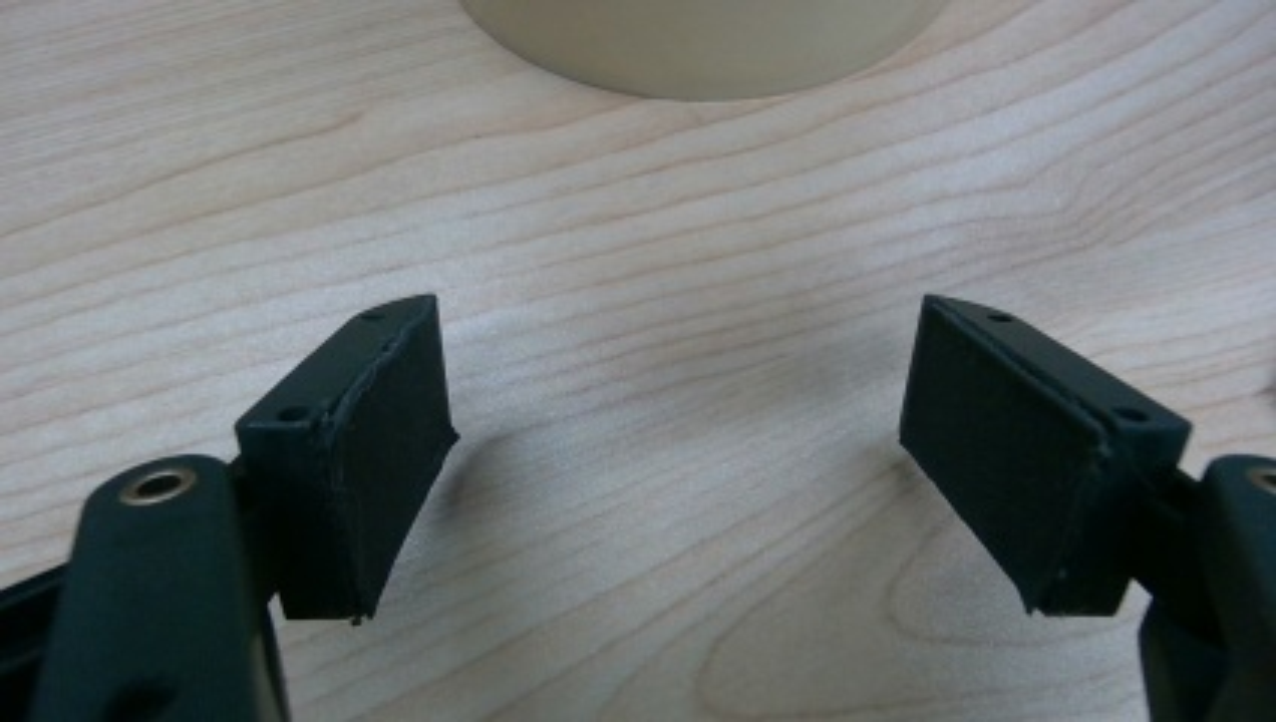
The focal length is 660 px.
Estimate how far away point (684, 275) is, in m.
0.12
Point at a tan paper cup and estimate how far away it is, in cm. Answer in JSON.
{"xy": [663, 49], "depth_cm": 13.3}
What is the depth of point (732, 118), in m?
0.14
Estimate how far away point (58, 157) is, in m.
0.14
